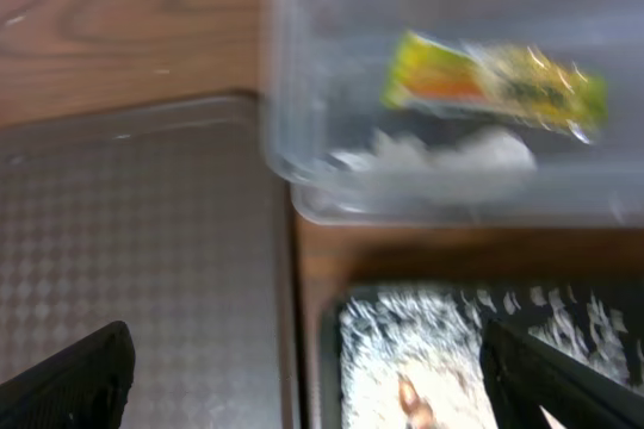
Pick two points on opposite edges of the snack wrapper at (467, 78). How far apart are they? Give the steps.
Real size ≈ 13.4 cm
Endpoints: (392, 65), (605, 103)
Size in pixels = √((605 − 392)² + (103 − 65)²) = 216 px
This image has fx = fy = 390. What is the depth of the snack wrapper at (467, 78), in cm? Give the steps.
Depth = focal length × real size / size in pixels = 390 × 13.4 / 216 = 24.2 cm
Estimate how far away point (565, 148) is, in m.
0.242
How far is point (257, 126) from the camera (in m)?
0.297
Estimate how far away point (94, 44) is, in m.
0.342
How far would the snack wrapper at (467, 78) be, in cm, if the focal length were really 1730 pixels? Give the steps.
Depth = focal length × real size / size in pixels = 1730 × 13.4 / 216 = 107.3 cm
